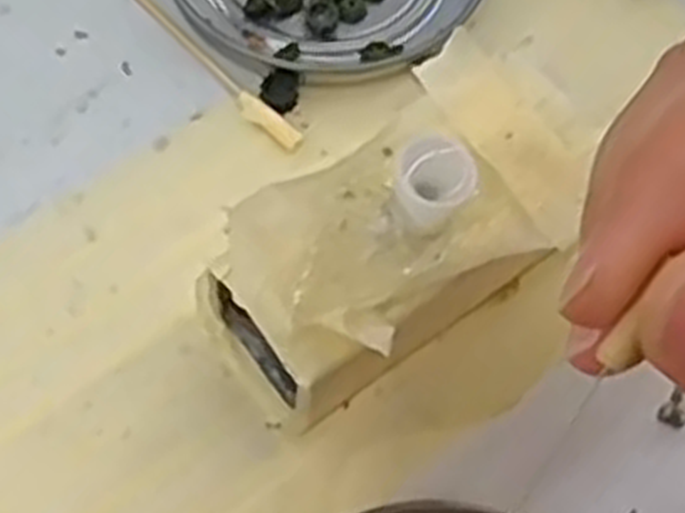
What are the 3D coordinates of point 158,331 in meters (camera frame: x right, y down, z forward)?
(-0.038, 0.015, 0.242)

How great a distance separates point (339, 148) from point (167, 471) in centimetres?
8.0

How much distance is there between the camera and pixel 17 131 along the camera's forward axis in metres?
0.257

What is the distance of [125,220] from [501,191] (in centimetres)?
8.2

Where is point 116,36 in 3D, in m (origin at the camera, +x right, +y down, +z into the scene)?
(-0.052, -0.051, 0.269)

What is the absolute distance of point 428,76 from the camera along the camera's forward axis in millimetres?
235

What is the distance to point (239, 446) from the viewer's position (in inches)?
9.23

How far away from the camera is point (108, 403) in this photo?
0.773 ft

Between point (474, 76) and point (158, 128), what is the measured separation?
0.073 metres

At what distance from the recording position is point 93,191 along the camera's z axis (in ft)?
0.829

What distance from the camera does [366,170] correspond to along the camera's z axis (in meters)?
0.224

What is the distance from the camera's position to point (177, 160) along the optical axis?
0.257 meters

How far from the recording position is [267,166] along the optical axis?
0.258 metres

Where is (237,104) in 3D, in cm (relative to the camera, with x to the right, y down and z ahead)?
(-2.4, -3.4, 26.2)

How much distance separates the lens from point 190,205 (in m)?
0.254
